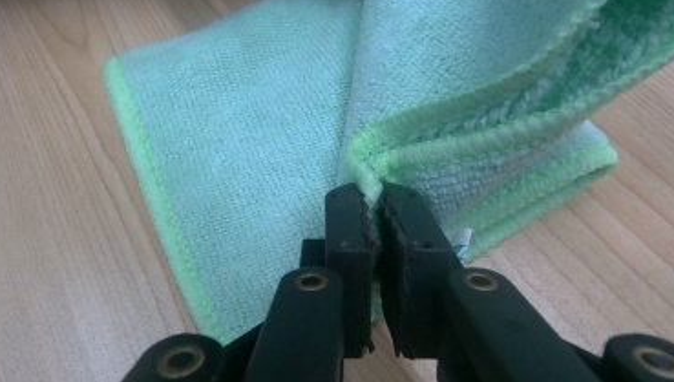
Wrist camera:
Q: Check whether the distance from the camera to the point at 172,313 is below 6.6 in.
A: Yes.
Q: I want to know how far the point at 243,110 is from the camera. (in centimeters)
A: That's 11.9 cm.
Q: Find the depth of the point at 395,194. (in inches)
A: I'd estimate 3.5 in.
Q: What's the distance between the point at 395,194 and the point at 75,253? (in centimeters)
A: I'd say 10.6 cm.
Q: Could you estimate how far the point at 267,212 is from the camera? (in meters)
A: I'd say 0.098 m.
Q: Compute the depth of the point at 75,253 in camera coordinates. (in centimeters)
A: Looks like 12.7 cm.
